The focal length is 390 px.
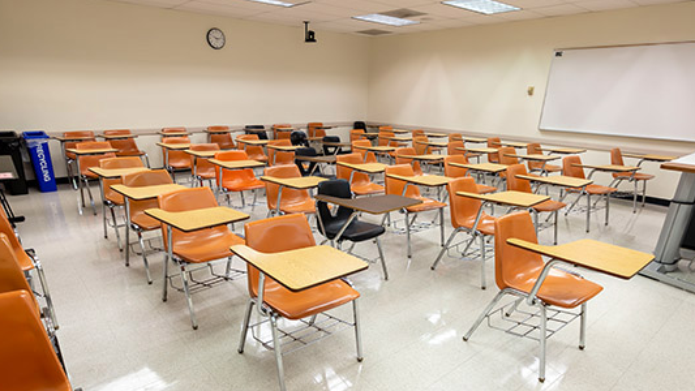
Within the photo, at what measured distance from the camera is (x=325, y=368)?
7.91ft

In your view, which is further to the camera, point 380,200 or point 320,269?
point 380,200

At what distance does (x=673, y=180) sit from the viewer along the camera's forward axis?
21.6 ft

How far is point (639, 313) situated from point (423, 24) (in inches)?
284

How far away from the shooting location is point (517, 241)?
240 cm

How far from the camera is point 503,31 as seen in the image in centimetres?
839

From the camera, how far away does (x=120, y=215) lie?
520 centimetres

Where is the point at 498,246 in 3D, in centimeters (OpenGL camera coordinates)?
(96, -33, -250)

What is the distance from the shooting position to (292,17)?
8157 mm

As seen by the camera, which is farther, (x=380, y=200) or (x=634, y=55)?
(x=634, y=55)

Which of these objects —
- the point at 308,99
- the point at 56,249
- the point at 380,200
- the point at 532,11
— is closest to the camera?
the point at 380,200

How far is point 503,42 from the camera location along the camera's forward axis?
843 cm

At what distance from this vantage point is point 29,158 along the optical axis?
634cm

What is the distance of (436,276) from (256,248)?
200 centimetres

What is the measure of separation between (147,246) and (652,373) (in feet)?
14.5

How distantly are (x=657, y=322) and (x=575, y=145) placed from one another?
535cm

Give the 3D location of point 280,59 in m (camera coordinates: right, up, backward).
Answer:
(-1.65, 3.33, -9.48)

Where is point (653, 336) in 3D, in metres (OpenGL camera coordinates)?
(2.25, -1.04, -2.92)

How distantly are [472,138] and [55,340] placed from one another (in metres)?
8.72

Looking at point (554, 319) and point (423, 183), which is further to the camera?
point (423, 183)

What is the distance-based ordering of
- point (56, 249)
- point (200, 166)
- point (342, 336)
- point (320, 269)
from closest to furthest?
point (320, 269) → point (342, 336) → point (56, 249) → point (200, 166)

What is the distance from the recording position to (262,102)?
9414mm

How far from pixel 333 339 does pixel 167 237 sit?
141 centimetres
